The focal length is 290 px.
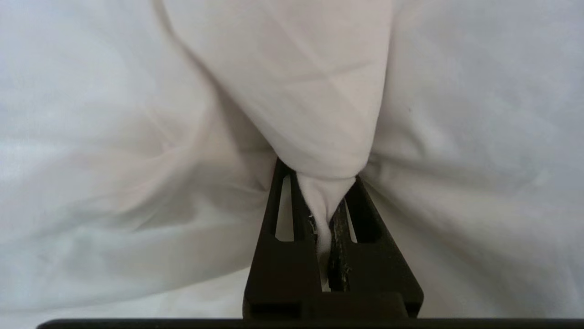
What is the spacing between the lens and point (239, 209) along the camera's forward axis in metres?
0.14

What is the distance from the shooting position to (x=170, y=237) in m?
0.14

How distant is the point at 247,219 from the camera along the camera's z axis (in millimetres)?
141
